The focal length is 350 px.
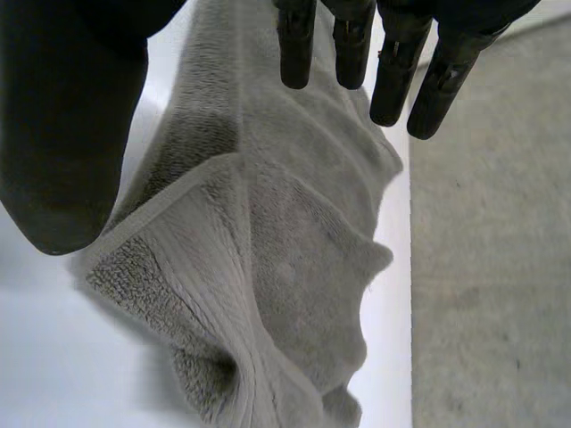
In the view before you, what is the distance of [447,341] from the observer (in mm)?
626

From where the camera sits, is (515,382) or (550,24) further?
(550,24)

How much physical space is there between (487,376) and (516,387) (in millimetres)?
39

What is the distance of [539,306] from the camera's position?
572 millimetres

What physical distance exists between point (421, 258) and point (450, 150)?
0.25 m

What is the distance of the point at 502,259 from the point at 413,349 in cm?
23.2

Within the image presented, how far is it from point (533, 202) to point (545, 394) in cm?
32.0

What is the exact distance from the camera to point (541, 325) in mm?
561

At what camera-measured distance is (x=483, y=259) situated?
64.7 cm

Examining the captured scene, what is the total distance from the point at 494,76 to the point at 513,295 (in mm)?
497

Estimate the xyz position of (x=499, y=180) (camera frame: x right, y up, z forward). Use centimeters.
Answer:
(42.8, 6.0, 68.9)

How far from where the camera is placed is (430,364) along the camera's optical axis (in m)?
0.63

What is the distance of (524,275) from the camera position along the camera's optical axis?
601 millimetres

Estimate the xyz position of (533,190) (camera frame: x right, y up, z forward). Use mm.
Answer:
(468, 39, 647)

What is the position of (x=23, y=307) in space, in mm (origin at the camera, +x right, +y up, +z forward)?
(-128, -48, 172)

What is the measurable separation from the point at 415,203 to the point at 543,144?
0.26 meters

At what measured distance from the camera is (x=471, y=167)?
731mm

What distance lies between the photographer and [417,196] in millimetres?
774

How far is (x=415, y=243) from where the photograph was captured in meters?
0.73

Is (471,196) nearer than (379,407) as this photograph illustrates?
No
